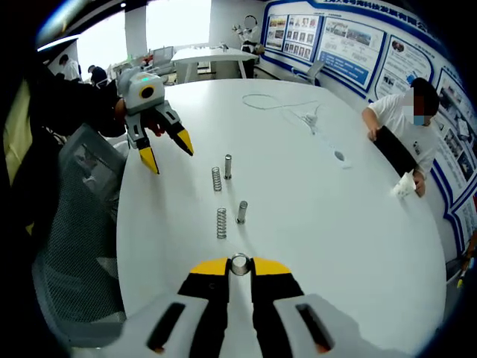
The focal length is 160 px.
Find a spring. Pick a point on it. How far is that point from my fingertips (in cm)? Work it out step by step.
Where the fingertips would meet: pixel (245, 256), depth ≈ 12.5 cm
Spring: pixel (220, 212), depth ≈ 27.2 cm
Forward = object depth − fingertip depth = 27.2 − 12.5 = 14.7 cm
Right of the fingertips ≈ -4.0 cm
Down from the fingertips ≈ -1.3 cm
Straight-line distance = √(forward² + right² + down²) = √(14.7² + (-4.0)² + (-1.3)²) = 15.3 cm
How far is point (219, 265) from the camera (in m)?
0.089
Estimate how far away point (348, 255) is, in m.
0.237
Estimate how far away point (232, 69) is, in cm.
235.3
